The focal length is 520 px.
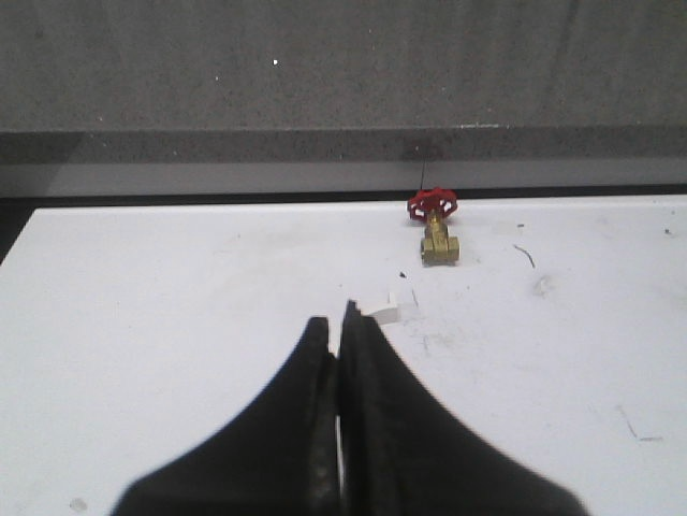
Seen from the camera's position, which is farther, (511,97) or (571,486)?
(511,97)

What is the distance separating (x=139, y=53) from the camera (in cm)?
65.2

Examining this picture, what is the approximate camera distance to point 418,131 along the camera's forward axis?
0.524 meters

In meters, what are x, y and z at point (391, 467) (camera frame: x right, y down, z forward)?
(0.006, 0.029, 0.065)

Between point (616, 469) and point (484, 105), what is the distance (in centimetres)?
34.9

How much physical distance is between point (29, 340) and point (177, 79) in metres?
0.314

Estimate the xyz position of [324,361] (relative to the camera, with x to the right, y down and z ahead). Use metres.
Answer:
(-0.004, 0.026, 0.109)

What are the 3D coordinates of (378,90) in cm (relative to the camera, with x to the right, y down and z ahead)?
(3.7, -15.6, 57.6)

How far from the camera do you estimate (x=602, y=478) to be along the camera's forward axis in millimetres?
357

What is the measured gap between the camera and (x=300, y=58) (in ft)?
2.097

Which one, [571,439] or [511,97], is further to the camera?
[511,97]

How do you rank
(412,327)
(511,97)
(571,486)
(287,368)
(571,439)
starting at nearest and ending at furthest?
(287,368)
(571,486)
(571,439)
(412,327)
(511,97)

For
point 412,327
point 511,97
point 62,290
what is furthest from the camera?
point 511,97

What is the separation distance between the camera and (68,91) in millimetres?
574

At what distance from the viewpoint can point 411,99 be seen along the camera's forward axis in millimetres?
561

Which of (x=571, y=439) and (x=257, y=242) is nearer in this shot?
(x=571, y=439)

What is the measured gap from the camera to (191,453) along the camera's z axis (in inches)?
2.65

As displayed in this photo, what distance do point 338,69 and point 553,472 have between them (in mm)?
460

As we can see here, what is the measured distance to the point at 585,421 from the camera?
15.28 inches

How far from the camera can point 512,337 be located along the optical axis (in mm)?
444

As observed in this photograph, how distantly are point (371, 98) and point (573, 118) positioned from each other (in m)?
0.204

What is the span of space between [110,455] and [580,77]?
22.88 inches

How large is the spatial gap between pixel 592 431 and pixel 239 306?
0.296 meters
